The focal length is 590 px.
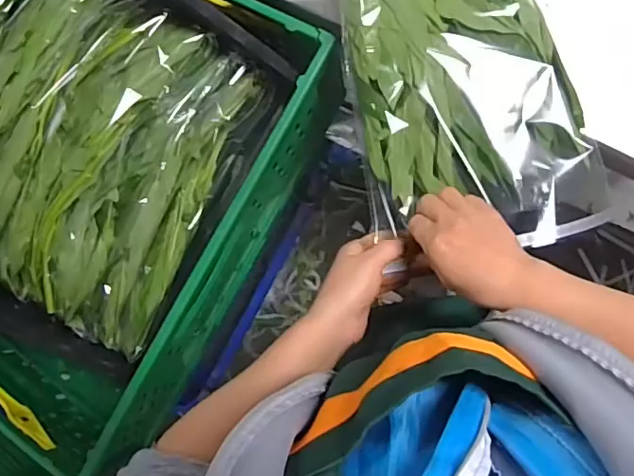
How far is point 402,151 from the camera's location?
1.706ft

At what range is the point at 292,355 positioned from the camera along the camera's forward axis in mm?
451

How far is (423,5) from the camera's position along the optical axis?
0.513 meters

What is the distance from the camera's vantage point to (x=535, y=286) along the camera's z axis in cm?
42.6

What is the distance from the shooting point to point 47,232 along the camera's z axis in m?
0.589

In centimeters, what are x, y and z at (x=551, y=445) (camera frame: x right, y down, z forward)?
(12.0, 11.7, 28.2)

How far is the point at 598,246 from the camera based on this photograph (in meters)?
1.364

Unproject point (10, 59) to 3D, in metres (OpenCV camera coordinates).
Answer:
(-0.312, -0.162, 0.510)

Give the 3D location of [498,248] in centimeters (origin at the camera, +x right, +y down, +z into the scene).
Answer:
(14.1, 1.2, 44.3)

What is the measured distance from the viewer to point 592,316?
403 mm

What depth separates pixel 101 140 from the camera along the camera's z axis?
578 mm

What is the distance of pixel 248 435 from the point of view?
12.47 inches
